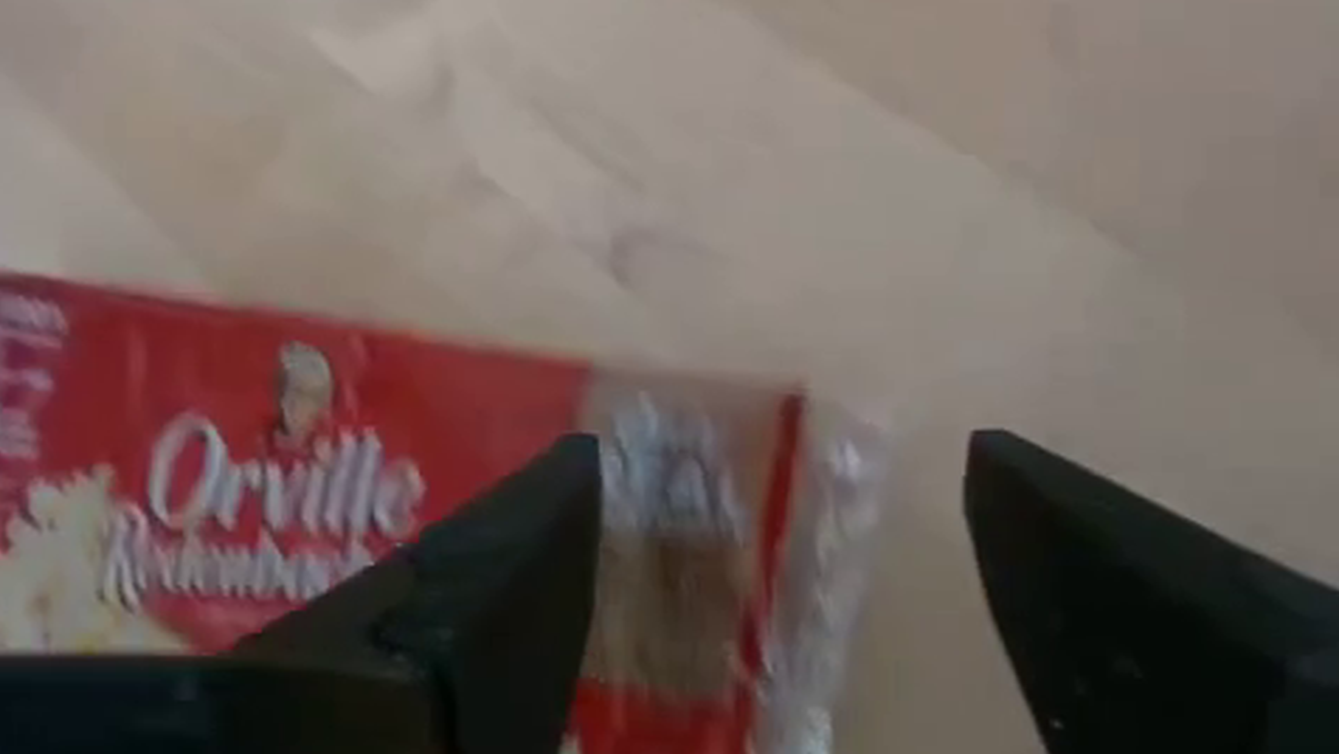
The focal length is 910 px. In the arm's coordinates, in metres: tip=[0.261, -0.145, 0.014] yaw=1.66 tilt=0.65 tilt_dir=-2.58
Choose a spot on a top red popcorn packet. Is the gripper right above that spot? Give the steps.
Top red popcorn packet: pixel (198, 451)
Where the gripper would land: (802, 468)
Gap right in the image ~ -0.096 m
Gap up in the image ~ 0.004 m
Image right, in the arm's axes = (cos(yaw), sin(yaw)) = (cos(1.66), sin(1.66)) = (-0.089, 0.996)
Image up, in the arm's axes = (-sin(yaw), cos(yaw)) = (-0.996, -0.089)
Move = gap right * image right + gap up * image up = -0.096 * (-0.089, 0.996) + 0.004 * (-0.996, -0.089) = (0.005, -0.096) m
Goal = tip + move = (0.261, -0.145) + (0.005, -0.096) = (0.266, -0.241) m
Length of the move = sqrt(0.005**2 + (-0.096)**2) = 0.096 m
Lined up (within 0.02 m)? 0.096 >= 0.02, so no
